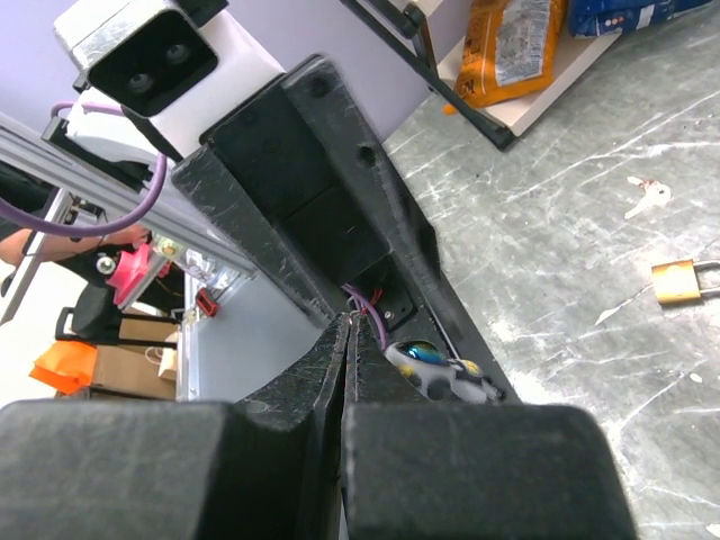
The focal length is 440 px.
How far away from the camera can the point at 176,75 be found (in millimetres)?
171

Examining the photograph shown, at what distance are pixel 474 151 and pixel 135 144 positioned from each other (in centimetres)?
43.7

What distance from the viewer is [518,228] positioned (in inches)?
20.77

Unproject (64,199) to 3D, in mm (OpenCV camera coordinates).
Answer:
(-549, -123, 792)

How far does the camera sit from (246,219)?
0.183 m

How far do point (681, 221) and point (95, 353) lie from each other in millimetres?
2461

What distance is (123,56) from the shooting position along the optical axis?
0.499 feet

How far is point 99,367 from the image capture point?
6.940 feet

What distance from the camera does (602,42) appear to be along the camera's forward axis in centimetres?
53.1

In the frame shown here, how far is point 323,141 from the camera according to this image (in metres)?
0.178

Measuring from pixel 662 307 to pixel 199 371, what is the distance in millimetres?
816

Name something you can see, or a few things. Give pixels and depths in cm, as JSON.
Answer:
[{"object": "marble table", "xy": [563, 236], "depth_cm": 48.3}, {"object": "brass padlock", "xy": [681, 279], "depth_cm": 37.7}]

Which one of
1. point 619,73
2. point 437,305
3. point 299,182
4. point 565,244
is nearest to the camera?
point 437,305

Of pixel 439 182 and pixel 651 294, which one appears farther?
pixel 439 182

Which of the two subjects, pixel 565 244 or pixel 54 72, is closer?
pixel 565 244

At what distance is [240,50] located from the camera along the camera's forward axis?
177 mm

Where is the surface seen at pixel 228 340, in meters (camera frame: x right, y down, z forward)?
(-0.276, 0.144, 0.875)

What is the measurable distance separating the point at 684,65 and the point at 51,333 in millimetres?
2748
